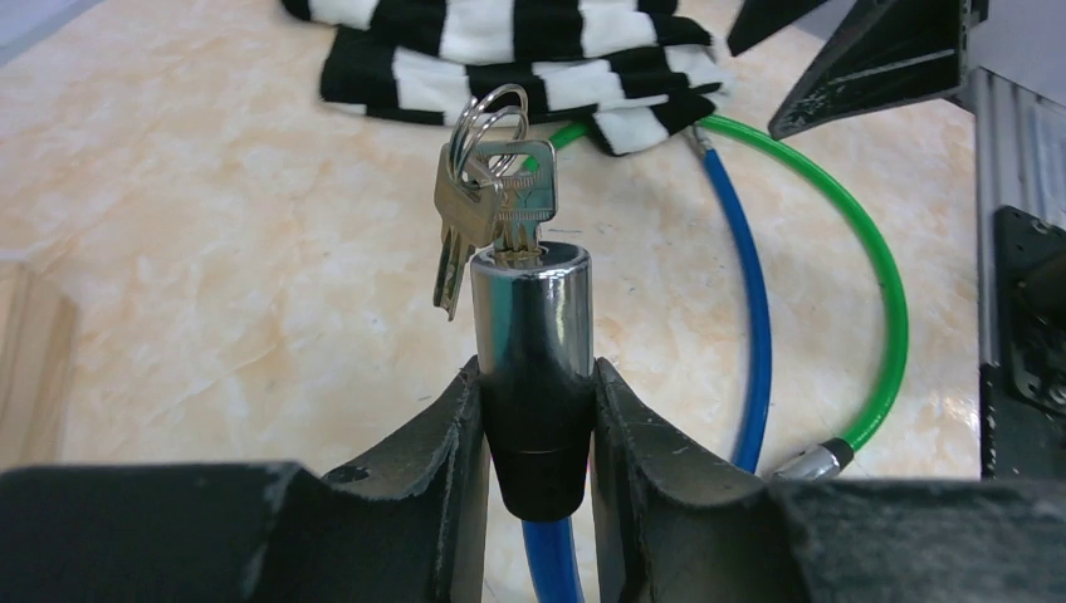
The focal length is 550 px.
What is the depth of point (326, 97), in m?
0.376
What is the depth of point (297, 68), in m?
0.396
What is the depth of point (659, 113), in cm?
42.7
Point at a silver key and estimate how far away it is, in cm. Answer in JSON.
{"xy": [531, 187], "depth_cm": 10.5}
